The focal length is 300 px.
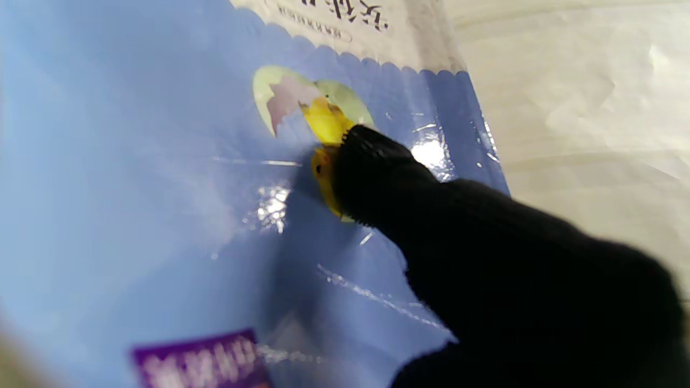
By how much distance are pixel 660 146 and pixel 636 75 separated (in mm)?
146

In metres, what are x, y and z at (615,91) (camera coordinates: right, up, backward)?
(0.503, 0.181, -0.515)

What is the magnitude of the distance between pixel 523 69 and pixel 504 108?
10.1 centimetres

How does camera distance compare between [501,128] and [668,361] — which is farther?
[501,128]

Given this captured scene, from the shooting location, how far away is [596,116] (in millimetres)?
502

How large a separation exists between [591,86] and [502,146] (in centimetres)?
20.6

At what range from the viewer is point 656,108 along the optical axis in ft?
1.628

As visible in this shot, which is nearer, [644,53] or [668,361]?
[668,361]

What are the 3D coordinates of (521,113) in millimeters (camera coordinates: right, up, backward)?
(339, 143, -524)

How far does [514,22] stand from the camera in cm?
62.1

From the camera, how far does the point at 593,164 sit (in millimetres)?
477

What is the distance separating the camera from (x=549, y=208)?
0.471 m

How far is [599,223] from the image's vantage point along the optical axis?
1.491ft

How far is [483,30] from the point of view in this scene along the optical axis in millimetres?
629

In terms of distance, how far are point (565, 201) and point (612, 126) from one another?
0.164 meters

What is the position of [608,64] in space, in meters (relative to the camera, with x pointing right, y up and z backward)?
(0.512, 0.239, -0.536)

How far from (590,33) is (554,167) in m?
0.319

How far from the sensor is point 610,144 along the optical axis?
483mm

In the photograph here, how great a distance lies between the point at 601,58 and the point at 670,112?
0.147 metres

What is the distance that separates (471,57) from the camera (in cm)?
59.8
